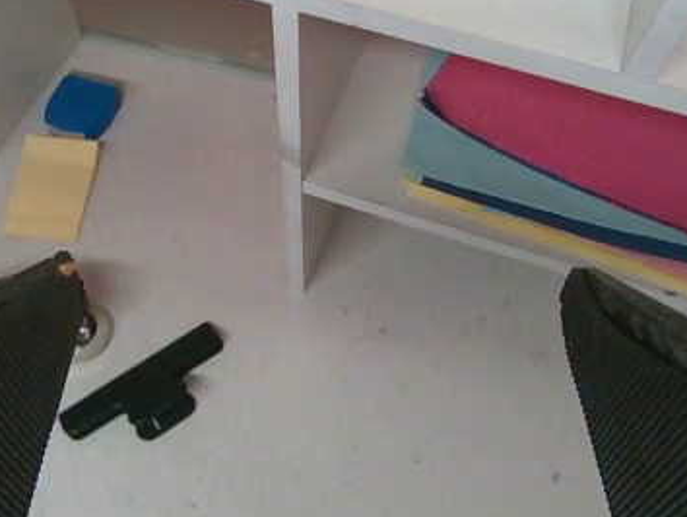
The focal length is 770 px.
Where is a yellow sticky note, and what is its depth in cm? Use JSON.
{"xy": [49, 195], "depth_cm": 51.9}
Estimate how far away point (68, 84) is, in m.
0.556
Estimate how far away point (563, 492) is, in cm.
42.3
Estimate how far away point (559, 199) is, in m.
0.370
